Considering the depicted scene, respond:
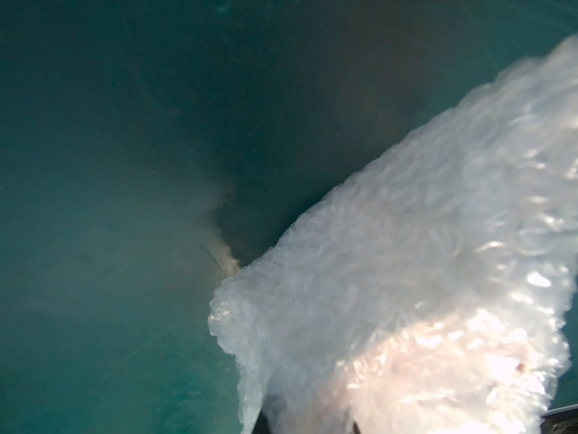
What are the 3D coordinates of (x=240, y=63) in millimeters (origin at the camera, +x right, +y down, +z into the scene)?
(-19, -58, 100)

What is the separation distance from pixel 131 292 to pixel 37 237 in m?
0.048

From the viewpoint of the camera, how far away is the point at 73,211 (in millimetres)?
119

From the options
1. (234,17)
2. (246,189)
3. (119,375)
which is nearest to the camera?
(234,17)

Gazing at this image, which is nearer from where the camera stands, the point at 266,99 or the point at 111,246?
the point at 266,99

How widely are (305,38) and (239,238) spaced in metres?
0.092

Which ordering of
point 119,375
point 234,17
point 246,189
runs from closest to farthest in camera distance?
1. point 234,17
2. point 246,189
3. point 119,375

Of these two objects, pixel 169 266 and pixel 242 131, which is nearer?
pixel 242 131

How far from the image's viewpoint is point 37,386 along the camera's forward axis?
16.6 centimetres

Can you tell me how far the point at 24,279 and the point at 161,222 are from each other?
0.076 metres

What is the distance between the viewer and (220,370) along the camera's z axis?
181 millimetres

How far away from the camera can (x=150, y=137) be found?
0.357 ft

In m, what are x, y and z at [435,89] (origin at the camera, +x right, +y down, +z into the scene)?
(0.069, -0.056, 0.111)

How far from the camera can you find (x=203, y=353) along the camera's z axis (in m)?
0.171

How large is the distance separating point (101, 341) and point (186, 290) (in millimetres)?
64

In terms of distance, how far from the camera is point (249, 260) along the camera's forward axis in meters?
0.141

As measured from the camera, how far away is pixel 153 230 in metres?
0.127

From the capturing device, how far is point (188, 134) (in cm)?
11.0

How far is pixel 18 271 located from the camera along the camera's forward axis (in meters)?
0.129

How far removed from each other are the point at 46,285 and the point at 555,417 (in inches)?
22.55

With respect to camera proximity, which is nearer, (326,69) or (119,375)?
(326,69)

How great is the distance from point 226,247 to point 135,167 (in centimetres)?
5.5

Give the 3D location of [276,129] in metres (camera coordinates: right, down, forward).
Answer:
(-0.005, -0.037, 0.112)
